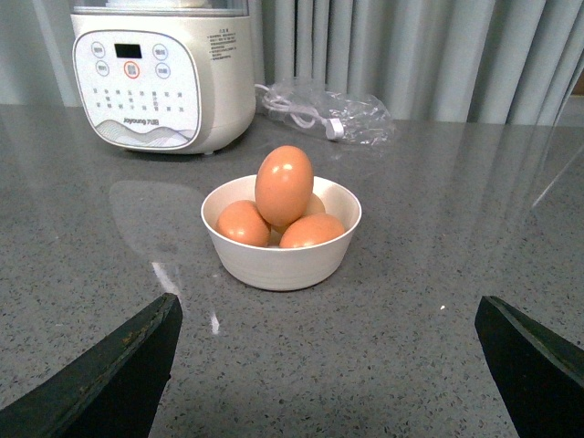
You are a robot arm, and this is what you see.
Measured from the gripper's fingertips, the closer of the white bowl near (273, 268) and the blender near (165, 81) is the white bowl.
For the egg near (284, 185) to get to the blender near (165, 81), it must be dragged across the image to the left.
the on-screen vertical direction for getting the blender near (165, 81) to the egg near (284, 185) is down
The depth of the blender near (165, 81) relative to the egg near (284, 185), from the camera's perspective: farther.
